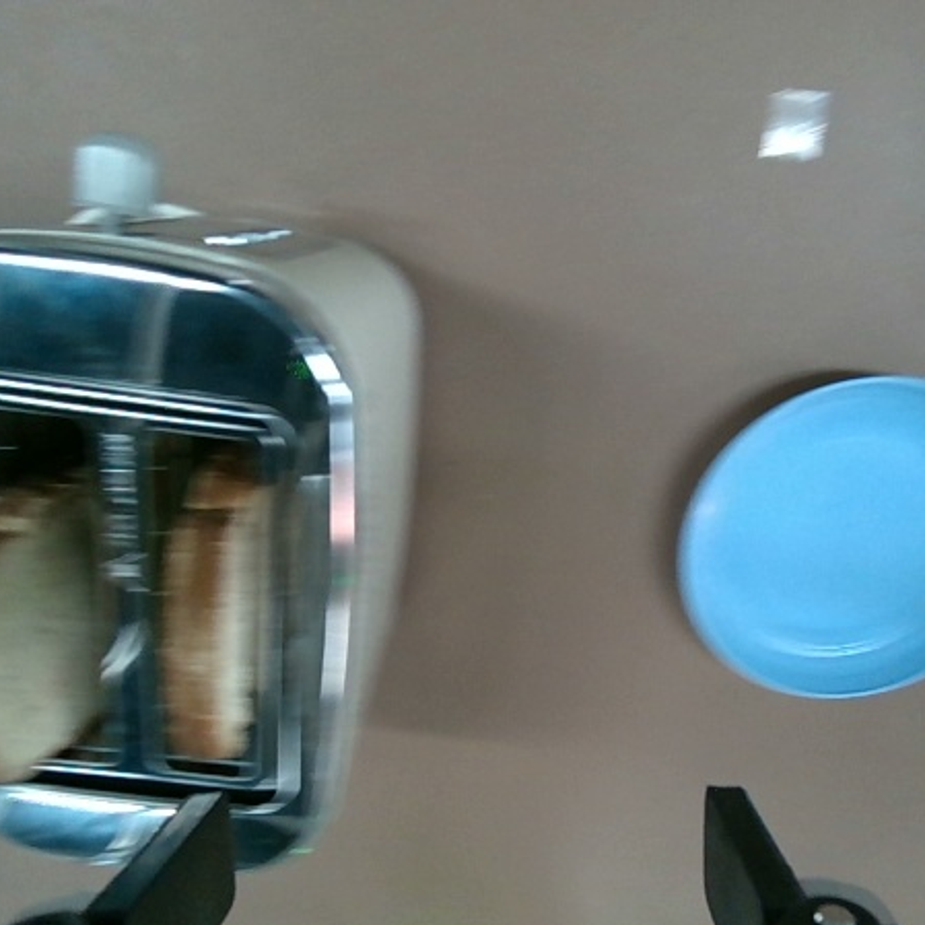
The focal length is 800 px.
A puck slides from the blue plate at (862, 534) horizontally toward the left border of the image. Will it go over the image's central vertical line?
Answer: yes
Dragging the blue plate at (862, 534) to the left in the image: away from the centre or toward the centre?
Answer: toward the centre
